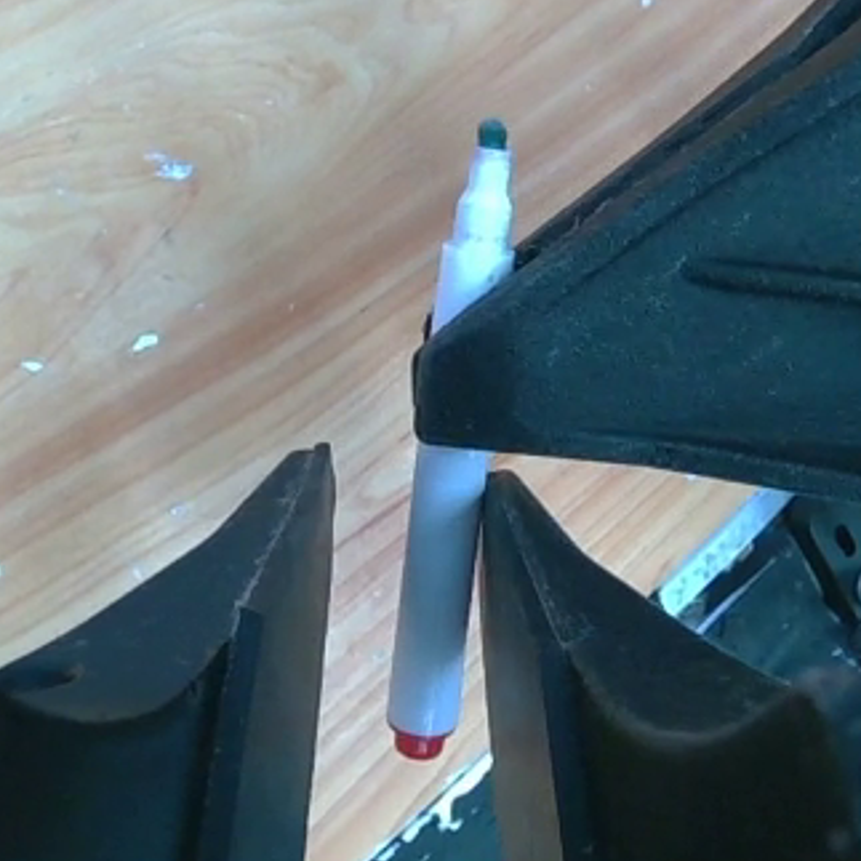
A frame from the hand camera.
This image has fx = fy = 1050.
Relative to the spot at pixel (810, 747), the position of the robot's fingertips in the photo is higher.
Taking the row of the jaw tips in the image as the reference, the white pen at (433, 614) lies below it.
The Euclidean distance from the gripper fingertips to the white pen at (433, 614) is 19 mm.
